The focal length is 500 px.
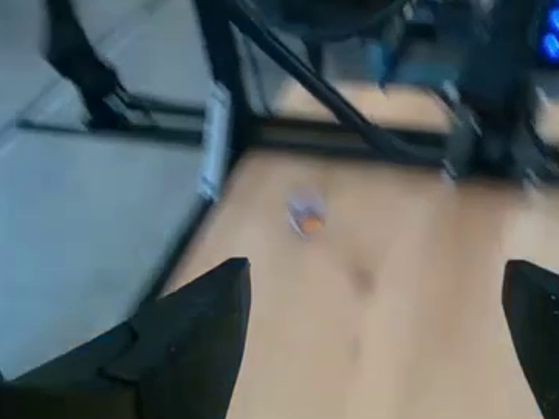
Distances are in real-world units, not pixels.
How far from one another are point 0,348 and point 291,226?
4.385 feet

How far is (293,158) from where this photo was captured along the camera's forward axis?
73.9cm

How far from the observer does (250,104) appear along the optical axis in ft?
2.396

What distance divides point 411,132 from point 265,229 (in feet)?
0.844

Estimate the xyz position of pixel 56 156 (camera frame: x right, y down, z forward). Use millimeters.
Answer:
(-946, -228, 2268)

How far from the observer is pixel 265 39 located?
624 mm

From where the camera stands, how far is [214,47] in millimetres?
655

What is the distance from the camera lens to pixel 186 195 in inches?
77.58

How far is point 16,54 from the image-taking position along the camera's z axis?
9.974 feet

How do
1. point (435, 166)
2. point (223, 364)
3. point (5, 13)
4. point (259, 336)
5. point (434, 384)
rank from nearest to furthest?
point (223, 364) → point (434, 384) → point (259, 336) → point (435, 166) → point (5, 13)

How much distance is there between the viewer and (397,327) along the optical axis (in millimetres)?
523

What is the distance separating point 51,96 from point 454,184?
8.119ft

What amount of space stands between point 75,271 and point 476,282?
5.039ft

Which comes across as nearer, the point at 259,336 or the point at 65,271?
the point at 259,336

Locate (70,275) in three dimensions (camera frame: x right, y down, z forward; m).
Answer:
(-0.689, 0.220, 1.769)

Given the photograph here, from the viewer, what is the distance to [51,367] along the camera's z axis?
0.217ft

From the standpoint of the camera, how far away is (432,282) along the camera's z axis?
1.816 feet

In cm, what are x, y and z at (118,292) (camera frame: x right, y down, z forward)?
(-50.9, 26.7, 168.7)

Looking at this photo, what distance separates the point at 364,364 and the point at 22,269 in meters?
1.635

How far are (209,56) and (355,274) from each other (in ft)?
1.117

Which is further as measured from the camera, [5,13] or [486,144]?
[5,13]

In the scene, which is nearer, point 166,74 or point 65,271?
point 65,271

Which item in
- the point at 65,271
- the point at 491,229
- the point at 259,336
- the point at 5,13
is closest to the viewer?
the point at 259,336
